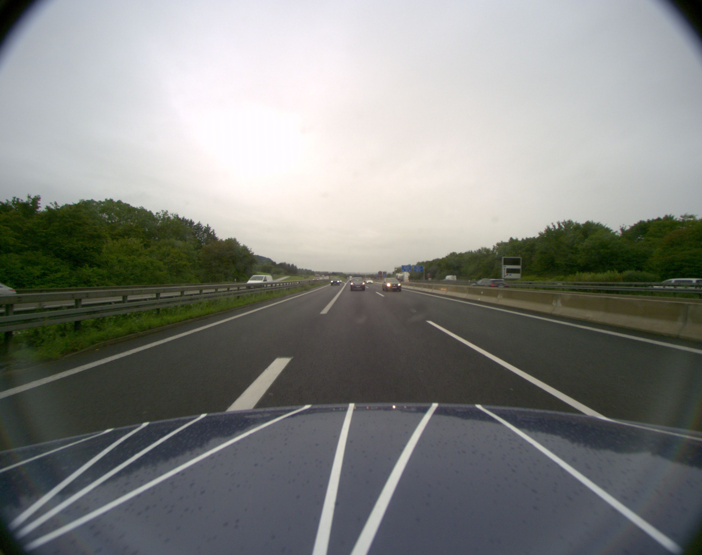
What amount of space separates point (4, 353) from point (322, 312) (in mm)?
8981

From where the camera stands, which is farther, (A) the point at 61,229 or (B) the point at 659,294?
(A) the point at 61,229

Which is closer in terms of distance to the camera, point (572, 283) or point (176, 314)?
point (176, 314)

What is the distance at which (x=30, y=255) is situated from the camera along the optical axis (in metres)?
19.5

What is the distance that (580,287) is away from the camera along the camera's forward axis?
987 inches

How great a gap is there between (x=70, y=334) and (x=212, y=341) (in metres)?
3.33

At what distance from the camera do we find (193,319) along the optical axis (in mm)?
9862

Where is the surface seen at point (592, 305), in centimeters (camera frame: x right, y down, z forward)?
(758, 78, 779)

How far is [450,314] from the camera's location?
10.5m

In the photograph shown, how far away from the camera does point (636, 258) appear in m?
39.5

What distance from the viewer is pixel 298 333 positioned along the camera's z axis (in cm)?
765

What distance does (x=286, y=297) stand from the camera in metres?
23.0

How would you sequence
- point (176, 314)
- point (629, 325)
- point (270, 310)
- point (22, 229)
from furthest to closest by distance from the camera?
1. point (22, 229)
2. point (270, 310)
3. point (176, 314)
4. point (629, 325)

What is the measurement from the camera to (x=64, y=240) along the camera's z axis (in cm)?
2254

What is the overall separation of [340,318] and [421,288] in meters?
18.6

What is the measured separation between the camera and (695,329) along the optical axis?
541 cm

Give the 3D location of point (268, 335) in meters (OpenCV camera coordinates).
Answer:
(-2.52, 1.67, 7.40)

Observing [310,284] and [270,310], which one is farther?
[310,284]

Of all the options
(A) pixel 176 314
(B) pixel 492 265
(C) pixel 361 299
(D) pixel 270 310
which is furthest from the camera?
(B) pixel 492 265

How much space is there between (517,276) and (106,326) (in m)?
76.7

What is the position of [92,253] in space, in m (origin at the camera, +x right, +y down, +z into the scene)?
(-25.15, -2.59, 23.86)

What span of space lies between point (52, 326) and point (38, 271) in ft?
72.1

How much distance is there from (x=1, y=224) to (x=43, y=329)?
2979 centimetres
